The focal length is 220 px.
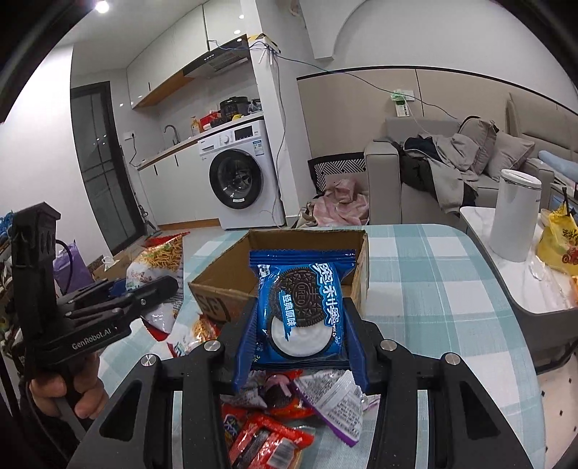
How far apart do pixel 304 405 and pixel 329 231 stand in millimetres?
234

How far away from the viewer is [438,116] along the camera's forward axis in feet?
4.638

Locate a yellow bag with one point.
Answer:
(559, 241)

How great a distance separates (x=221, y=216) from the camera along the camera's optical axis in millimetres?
1986

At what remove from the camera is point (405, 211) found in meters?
1.222

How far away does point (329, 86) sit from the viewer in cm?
162.4

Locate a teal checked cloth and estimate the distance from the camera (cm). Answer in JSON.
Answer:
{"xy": [434, 289], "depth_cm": 31.6}

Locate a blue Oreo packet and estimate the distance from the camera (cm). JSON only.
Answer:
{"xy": [302, 310], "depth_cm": 10.2}

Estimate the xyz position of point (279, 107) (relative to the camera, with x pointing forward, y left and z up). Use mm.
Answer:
(1384, 150, 1049)

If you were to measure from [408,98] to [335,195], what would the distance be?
3.858 feet

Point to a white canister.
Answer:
(517,216)

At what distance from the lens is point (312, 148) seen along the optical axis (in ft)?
6.587

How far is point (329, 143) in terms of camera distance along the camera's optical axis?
1.928 meters

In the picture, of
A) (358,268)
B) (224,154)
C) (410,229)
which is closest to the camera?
(358,268)

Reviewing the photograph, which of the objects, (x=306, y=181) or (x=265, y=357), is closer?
(x=265, y=357)

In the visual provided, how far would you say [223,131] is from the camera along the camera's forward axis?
5.110 feet

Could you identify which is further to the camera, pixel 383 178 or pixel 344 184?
pixel 344 184

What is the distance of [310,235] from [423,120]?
71.44 inches

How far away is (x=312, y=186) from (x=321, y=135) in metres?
0.515

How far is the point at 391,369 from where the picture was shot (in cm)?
6.2

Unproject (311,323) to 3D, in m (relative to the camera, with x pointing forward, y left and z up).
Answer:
(0.098, -0.006, -0.034)
